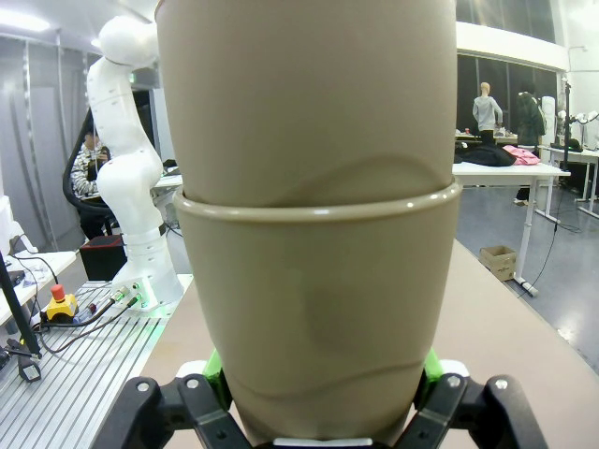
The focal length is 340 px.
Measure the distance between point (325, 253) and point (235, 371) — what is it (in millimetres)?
47

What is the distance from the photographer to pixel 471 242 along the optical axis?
3152mm

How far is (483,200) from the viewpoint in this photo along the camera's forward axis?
179.69 inches

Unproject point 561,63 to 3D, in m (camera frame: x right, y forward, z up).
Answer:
(5.163, 4.518, 3.444)

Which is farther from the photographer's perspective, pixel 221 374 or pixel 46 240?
pixel 46 240

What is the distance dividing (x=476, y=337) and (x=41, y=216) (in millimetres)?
4305

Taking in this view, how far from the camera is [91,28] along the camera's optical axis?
2.987m

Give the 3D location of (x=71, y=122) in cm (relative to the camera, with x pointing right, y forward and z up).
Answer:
(-300.6, 354.2, 152.4)

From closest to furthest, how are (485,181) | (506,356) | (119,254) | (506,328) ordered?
(506,356) < (506,328) < (485,181) < (119,254)

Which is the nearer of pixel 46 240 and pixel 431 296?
pixel 431 296

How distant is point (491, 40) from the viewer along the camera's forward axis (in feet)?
15.940

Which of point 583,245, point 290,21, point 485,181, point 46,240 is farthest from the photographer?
point 46,240

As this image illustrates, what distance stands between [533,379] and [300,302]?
0.425 metres

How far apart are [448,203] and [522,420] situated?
0.062m

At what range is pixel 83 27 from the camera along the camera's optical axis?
9.580 ft

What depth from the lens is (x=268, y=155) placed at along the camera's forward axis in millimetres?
62

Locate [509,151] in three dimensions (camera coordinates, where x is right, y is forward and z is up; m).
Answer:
(1.452, 1.960, 0.598)

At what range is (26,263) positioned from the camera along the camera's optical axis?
888mm

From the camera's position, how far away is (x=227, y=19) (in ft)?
0.171

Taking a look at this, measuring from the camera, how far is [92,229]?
3.004 meters

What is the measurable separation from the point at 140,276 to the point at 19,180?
3.352 m

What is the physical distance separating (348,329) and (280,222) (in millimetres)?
29

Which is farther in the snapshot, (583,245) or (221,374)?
(583,245)
